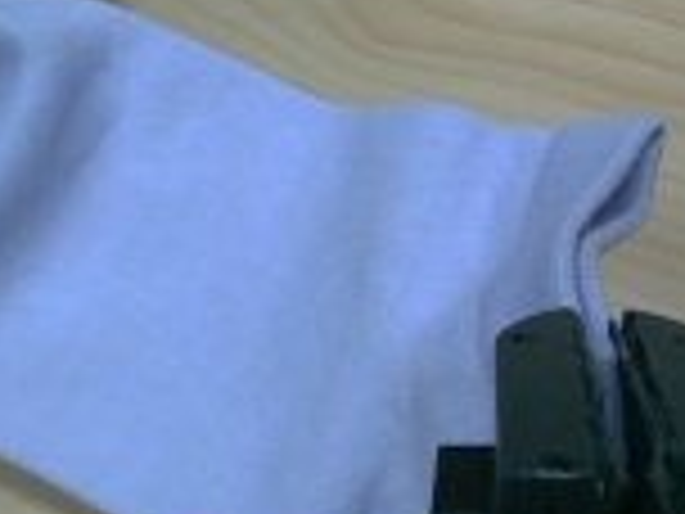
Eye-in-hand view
Is the distance from the camera to the point at <416, 435> smaller than the distance from the camera to the point at <678, 11>?
Answer:
yep
Is the distance from the camera to the point at <660, 507> smaller than the distance from the camera to the point at <56, 362>?
Answer:
yep
Is the distance from the camera to the point at <159, 290> smaller than the distance from the camera to the point at <461, 331>?
Answer:
nope
Find out if the point at <678, 480> is farther than 6 inches from the camera
Answer:
nope
Can you estimate how far the point at <678, 11> is from the point at <461, 331>? Answer in a sentence.
Answer:
Taking depth into account, the point at <461, 331> and the point at <678, 11> are 4.6 inches apart.
